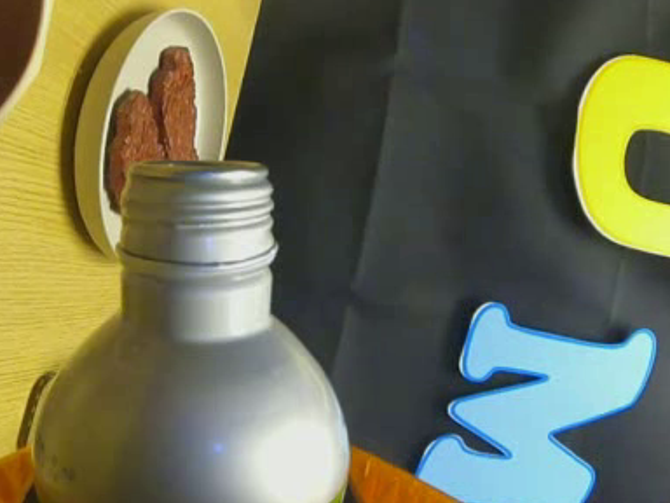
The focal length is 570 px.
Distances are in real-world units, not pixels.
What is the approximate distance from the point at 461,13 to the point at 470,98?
0.446 ft

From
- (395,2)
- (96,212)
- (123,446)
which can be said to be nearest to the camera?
(123,446)

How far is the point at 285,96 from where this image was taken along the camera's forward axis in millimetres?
688

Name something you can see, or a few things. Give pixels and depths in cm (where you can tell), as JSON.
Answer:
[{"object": "bottle", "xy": [189, 447], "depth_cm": 8.8}, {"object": "small white plate", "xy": [119, 81]}]

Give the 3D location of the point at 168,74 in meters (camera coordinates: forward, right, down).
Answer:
(0.383, -0.116, -0.148)

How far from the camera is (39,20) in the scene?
119 mm

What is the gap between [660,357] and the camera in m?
0.69

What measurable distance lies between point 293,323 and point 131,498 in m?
0.61

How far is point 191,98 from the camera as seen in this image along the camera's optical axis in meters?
0.42

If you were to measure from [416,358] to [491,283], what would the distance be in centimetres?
13.9

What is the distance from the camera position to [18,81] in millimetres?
119

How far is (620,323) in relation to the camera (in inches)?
27.24

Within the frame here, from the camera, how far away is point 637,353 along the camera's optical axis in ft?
2.27

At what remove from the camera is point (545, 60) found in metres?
0.68

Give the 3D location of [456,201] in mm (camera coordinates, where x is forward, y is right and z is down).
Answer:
(690, 150, -67)

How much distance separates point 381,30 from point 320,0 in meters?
0.09

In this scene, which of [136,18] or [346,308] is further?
[346,308]
